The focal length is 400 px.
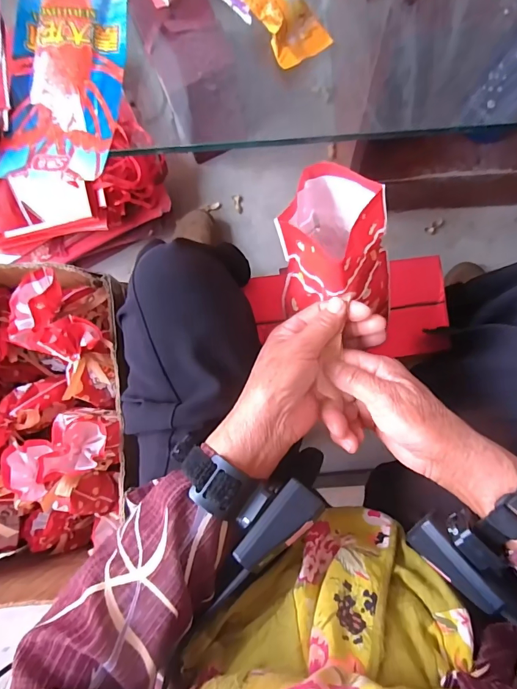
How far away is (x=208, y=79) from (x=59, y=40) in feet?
1.525

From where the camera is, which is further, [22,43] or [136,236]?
[136,236]

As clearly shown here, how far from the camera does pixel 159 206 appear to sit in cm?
76.9

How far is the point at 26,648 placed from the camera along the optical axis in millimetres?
242

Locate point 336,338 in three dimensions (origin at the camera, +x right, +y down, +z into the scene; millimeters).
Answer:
(64, -4, 321)

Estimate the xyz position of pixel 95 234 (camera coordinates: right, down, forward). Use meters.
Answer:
(-0.309, -0.206, 0.784)

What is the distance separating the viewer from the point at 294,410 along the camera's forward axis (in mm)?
297

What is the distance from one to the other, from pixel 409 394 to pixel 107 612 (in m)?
0.249

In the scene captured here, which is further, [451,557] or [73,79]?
[73,79]

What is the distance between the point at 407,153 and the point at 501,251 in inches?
11.64

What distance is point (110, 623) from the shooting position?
0.245 metres

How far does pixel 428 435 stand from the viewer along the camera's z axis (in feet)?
0.885

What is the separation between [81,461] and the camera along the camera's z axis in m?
0.471

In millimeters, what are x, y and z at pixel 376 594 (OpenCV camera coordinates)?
(90, 190, 286)

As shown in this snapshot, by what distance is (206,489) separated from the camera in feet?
0.896

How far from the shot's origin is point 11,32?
34.2cm

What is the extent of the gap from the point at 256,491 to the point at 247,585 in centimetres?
8.6

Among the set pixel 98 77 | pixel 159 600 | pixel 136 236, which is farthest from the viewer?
pixel 136 236

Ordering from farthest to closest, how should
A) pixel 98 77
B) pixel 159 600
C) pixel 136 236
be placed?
pixel 136 236, pixel 98 77, pixel 159 600

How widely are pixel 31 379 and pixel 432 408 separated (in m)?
0.620

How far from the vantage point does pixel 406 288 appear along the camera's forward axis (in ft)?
1.666

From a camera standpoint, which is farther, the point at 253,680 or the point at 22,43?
the point at 22,43

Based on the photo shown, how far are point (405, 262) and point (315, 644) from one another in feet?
1.409
